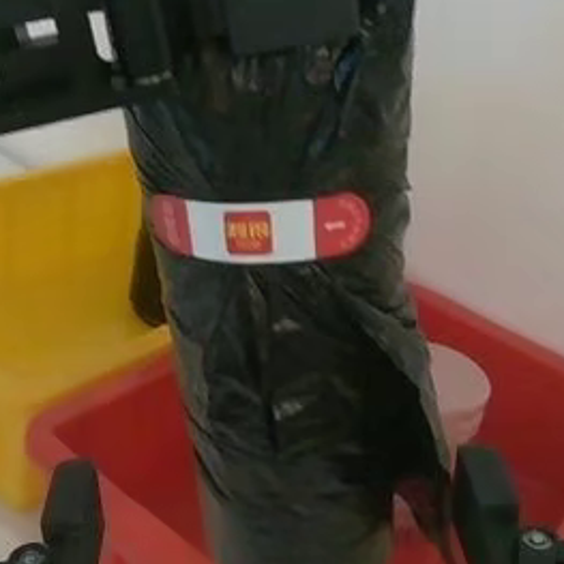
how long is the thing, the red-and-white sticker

about 3.5 cm

